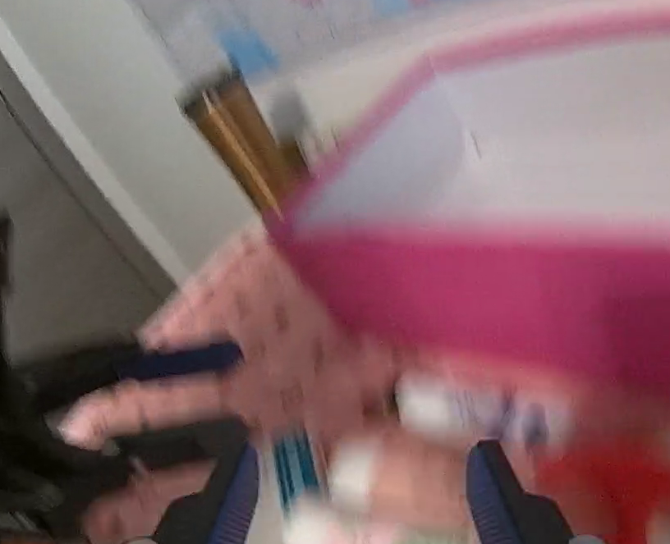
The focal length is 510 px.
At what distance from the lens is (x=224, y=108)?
543 millimetres

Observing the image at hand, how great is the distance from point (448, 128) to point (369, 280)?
0.232 meters

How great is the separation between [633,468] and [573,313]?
2.83 inches

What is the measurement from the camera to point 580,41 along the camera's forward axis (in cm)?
32.3

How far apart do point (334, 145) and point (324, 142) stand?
0.022m

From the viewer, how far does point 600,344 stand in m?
0.201

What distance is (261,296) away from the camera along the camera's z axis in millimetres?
502

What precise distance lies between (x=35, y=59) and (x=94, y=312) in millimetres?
796

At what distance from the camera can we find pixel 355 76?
0.568 meters

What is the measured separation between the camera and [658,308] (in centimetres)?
16.4

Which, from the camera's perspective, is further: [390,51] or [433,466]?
[390,51]

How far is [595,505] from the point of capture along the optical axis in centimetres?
16.5

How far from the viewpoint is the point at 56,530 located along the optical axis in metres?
0.124

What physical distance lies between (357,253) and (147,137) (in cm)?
97.6

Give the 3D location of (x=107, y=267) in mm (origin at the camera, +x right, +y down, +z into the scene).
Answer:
(-702, -28, 1452)

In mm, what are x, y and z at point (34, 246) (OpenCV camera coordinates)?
(-888, -96, 1310)

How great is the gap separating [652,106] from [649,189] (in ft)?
0.242

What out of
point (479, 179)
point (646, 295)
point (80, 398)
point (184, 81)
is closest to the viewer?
point (646, 295)

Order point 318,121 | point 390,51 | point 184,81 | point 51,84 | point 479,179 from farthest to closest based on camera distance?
point 51,84 → point 184,81 → point 318,121 → point 390,51 → point 479,179

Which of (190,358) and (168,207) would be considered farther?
(168,207)

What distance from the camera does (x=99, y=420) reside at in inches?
19.36

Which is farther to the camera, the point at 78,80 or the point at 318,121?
the point at 78,80

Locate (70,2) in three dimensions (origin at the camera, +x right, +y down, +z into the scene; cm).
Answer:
(-55.8, -58.1, 85.1)
